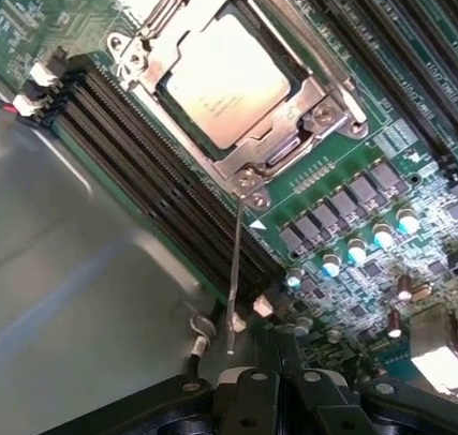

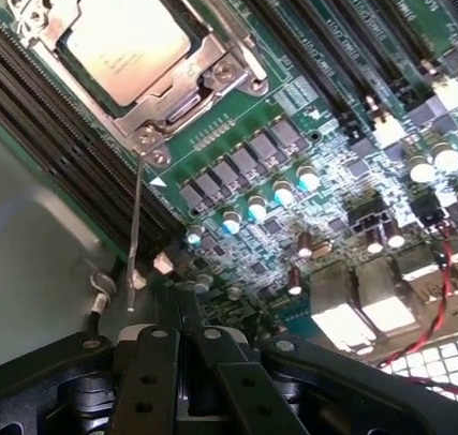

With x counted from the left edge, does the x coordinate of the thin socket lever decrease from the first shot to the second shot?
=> Yes.
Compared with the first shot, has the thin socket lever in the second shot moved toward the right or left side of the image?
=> Left.
